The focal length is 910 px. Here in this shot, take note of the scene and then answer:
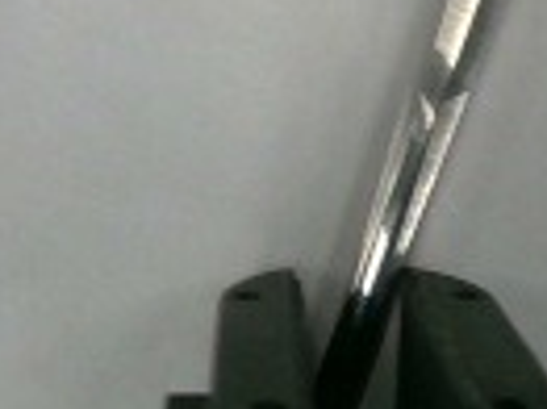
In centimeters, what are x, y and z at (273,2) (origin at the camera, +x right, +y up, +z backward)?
(0.0, 2.3, -10.5)

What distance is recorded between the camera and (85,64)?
0.106 metres

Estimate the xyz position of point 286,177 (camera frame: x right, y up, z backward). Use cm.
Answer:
(0.1, 0.3, -10.7)

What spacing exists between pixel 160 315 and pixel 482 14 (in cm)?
5.1

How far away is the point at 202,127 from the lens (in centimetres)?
10.7

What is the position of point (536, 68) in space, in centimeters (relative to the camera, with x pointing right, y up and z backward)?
(3.0, 1.5, -10.6)

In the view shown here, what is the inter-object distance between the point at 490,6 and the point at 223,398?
58 millimetres

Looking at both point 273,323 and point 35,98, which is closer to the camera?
point 273,323

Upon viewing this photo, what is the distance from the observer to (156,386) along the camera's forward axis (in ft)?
0.359

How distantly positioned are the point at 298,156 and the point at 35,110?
0.031 metres

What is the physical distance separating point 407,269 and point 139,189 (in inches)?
1.30

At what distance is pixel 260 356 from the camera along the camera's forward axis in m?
0.079

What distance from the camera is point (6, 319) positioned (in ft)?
0.356

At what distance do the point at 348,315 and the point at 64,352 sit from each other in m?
0.035

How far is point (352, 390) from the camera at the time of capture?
0.096 metres

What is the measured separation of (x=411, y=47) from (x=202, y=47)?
24mm

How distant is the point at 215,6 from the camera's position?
10.5 cm

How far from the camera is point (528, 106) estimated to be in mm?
107

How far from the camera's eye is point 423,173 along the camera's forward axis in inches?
4.22
